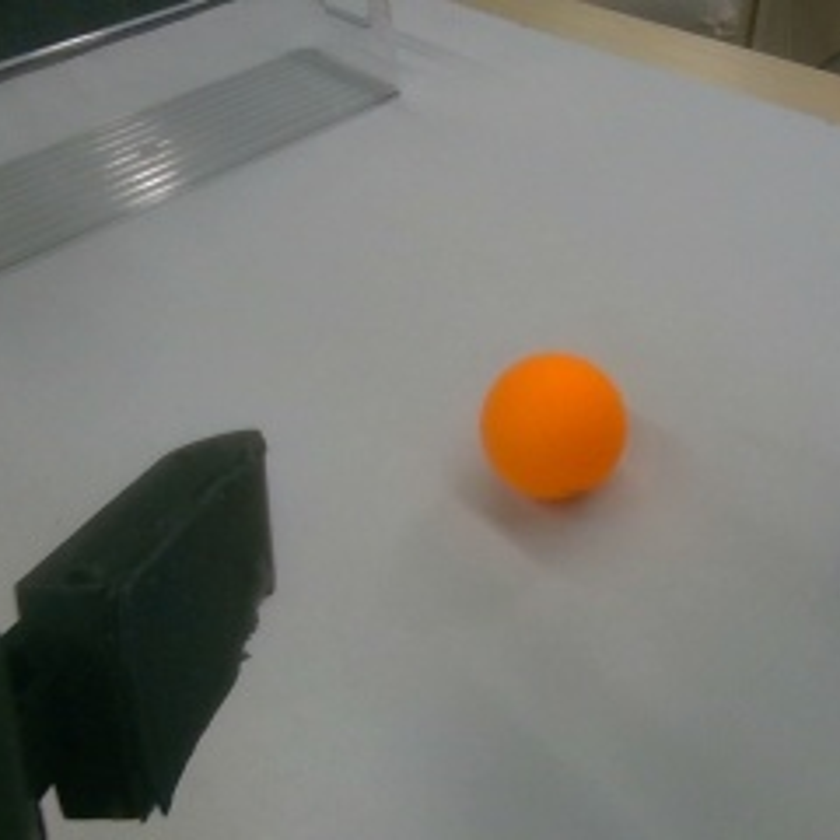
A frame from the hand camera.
To fit around the smooth orange ball, the fingers should spread 3.8 cm.
